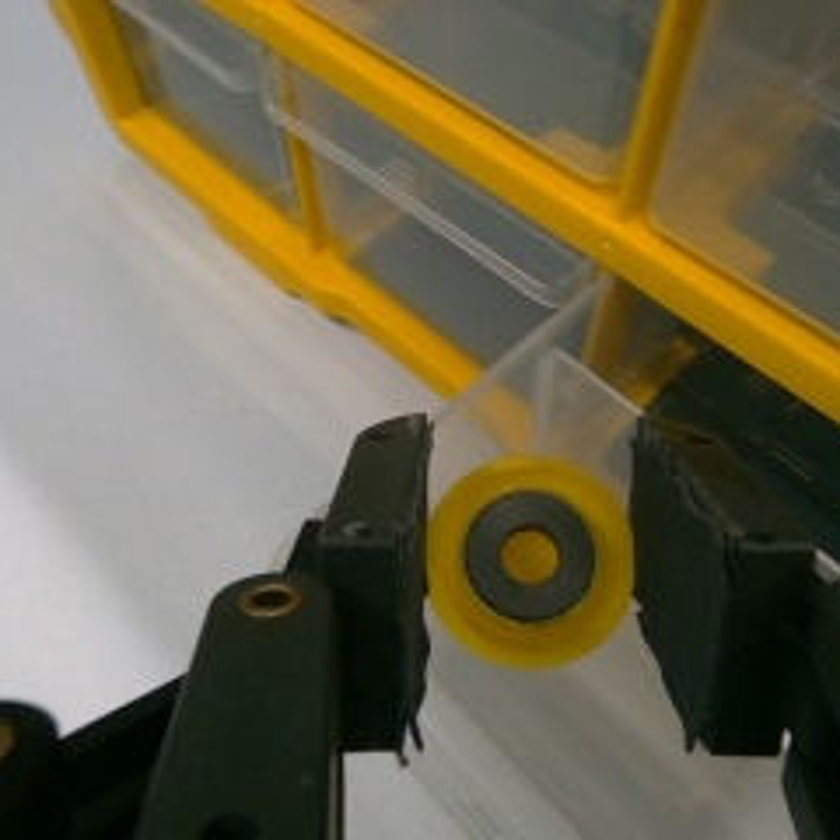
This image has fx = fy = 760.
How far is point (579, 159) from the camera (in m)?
0.165
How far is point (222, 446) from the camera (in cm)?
27.0
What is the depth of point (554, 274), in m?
0.184
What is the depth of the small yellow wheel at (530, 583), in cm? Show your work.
Real size: about 2.4 cm
Endpoints: (530, 456), (530, 666)
Size in pixels = 666 - 456 = 210 px
Distance from the camera = focal length * real size / size in pixels = 760 * 2.4 / 210 = 8.7 cm
